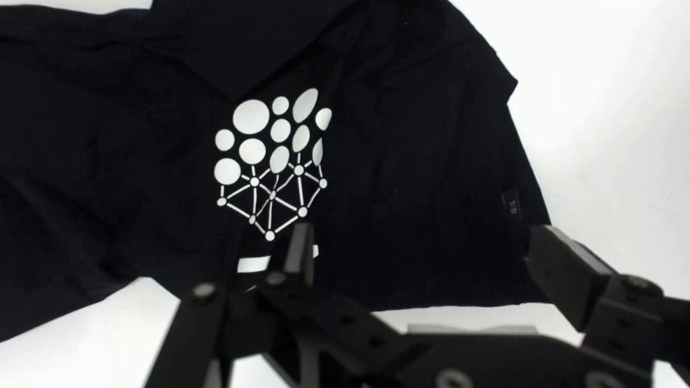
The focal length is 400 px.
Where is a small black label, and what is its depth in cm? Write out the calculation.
Pixel: (511, 195)
Endpoints: (509, 191), (514, 221)
Size in the image = √((514 - 509)² + (221 - 191)²) = 30 px
Physical size ≈ 2.2 cm
Distance = focal length · physical size / size in the image = 400 · 2.2 / 30 = 29.3 cm
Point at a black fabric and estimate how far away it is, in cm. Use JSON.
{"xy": [142, 89], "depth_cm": 30.0}
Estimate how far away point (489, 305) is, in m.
0.286
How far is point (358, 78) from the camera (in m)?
0.294
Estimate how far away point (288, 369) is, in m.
0.111
